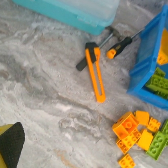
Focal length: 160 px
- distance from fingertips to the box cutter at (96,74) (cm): 30.9
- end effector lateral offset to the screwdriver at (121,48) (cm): right by 7.4
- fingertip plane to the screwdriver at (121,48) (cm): 35.4
